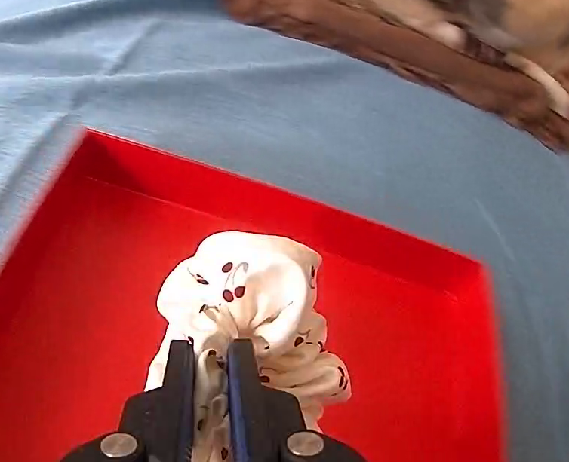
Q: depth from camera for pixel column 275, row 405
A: 9.5 cm
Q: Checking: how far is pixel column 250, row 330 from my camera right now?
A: 12.9 cm
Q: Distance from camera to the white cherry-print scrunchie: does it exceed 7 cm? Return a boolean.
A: True
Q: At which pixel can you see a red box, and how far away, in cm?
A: column 96, row 331, 18.8 cm
